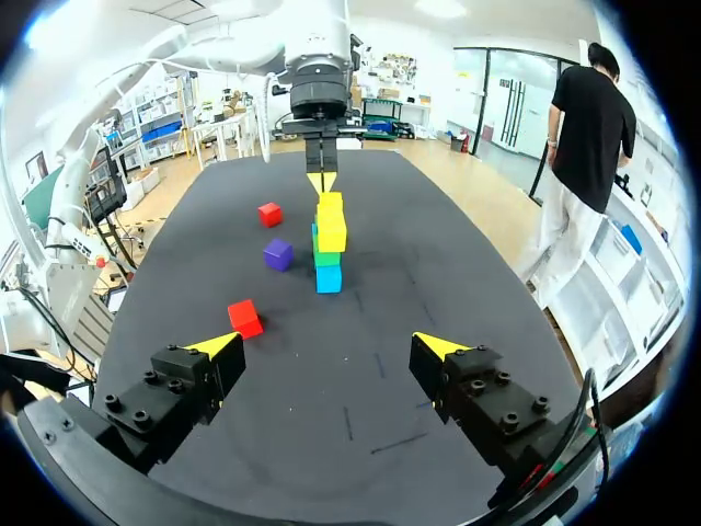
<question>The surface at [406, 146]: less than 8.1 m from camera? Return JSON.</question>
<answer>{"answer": true}</answer>
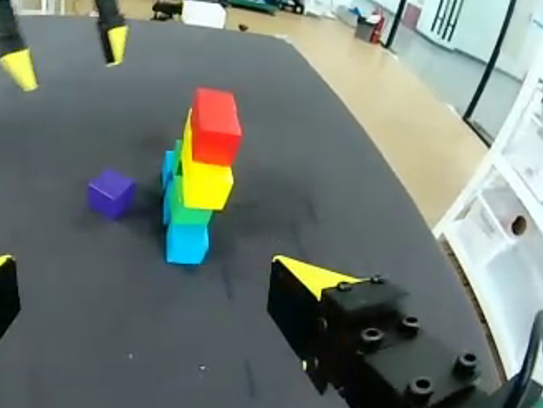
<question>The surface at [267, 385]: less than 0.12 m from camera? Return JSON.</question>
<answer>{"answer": false}</answer>
